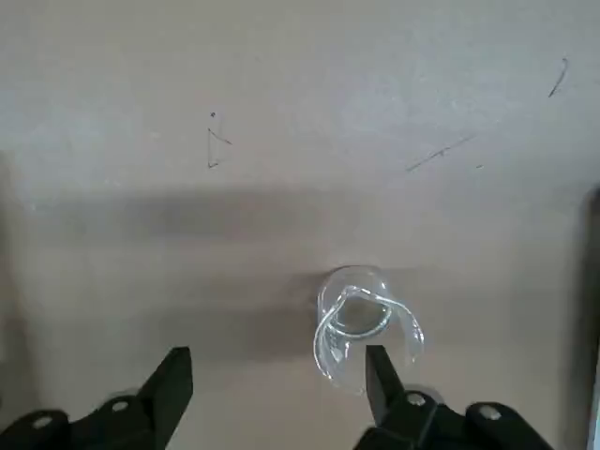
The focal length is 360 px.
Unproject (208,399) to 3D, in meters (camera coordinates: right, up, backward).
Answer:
(-0.062, -0.116, -0.241)

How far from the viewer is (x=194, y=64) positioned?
0.205 meters

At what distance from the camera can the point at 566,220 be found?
211 mm

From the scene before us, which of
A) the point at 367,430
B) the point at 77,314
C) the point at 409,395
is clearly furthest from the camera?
the point at 77,314

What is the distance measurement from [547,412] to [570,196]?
0.139m

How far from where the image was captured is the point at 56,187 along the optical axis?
8.65 inches

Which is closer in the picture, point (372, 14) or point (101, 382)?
point (372, 14)

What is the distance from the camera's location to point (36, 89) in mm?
210

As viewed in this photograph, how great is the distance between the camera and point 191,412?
243 millimetres

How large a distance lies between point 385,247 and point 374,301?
0.034 m

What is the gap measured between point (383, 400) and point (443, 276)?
128mm

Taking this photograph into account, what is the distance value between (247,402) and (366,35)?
0.779 feet

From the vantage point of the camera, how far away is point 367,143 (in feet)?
0.685

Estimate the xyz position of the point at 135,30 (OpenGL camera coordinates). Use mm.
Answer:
(-93, 111, -203)

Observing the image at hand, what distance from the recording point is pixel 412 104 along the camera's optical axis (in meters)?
0.204

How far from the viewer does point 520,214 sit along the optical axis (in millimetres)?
212

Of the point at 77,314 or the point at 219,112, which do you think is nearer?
the point at 219,112

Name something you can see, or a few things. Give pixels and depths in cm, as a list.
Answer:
- cup [362, 327]: 22.8 cm
